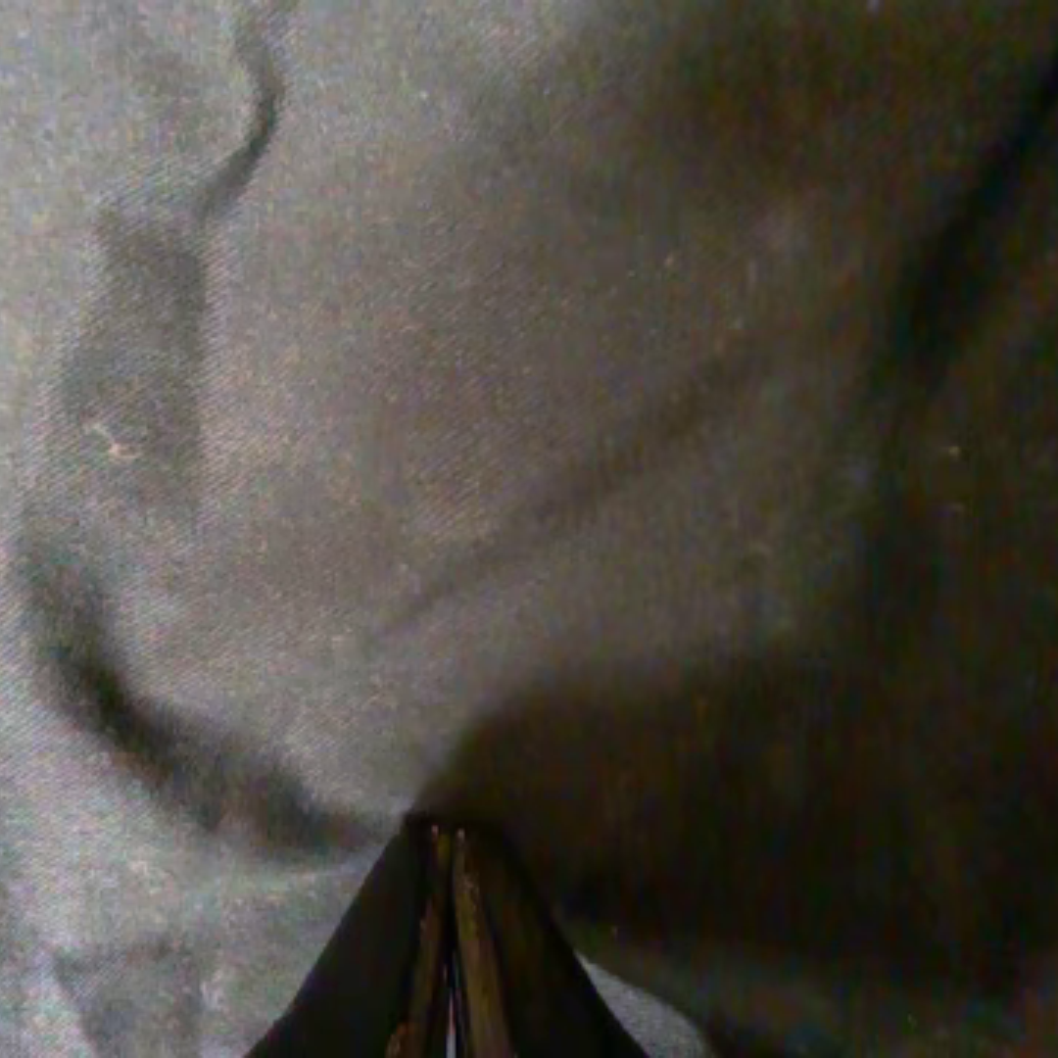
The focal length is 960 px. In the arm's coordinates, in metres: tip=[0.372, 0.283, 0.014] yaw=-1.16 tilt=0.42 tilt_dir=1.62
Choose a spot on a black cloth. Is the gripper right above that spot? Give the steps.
Black cloth: at (395, 383)
Spot straight below the gripper: (479, 825)
Gap right in the image ≈ -0.013 m
Gap up in the image ≈ 0.046 m
Image right, in the arm's axes = (cos(yaw), sin(yaw)) = (cos(-1.16), sin(-1.16)) = (0.399, -0.917)
Image up, in the arm's axes = (-sin(yaw), cos(yaw)) = (0.917, 0.399)
Move = gap right × image right + gap up × image up = -0.013 × (0.399, -0.917) + 0.046 × (0.917, 0.399) = (0.037, 0.030) m
New position = tip + move = (0.372, 0.283) + (0.037, 0.030) = (0.409, 0.313) m
Distance to move = √(0.037² + 0.030²) = 0.048 m
Lined up (within 0.02 m)? 0.048 ≥ 0.02, so no
